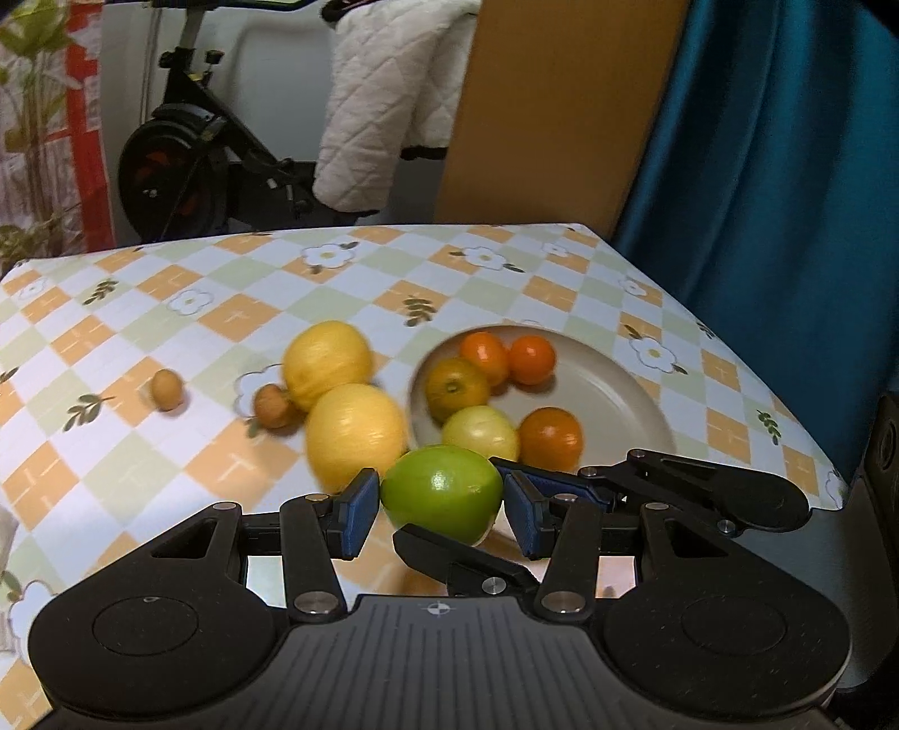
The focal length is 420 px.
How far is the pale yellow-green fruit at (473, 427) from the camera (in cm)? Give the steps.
Actual size ≈ 4.2 cm
Endpoints: (448, 419), (519, 442)
Size in pixels = √((519 − 448)² + (442 − 419)²) = 75 px
Distance = focal length × actual size / size in pixels = 420 × 4.2 / 75 = 23.5 cm
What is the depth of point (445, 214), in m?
0.69
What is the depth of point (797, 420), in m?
0.37
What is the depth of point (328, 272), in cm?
40.1
